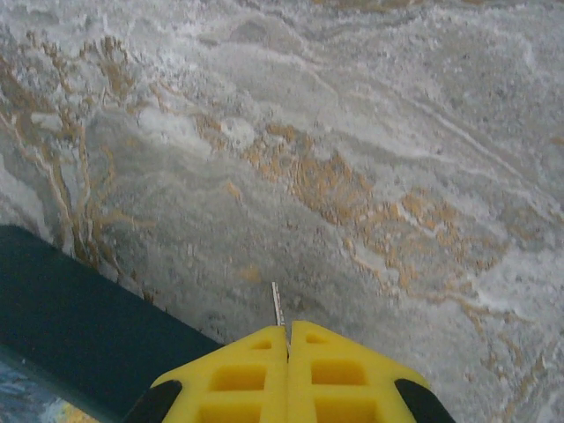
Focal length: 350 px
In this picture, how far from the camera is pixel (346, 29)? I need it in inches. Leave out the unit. 6.3
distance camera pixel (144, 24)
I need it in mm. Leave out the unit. 165
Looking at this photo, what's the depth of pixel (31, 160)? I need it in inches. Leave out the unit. 6.5
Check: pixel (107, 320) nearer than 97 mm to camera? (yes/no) no
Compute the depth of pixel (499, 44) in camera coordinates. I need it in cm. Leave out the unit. 15.5
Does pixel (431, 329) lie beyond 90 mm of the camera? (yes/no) yes
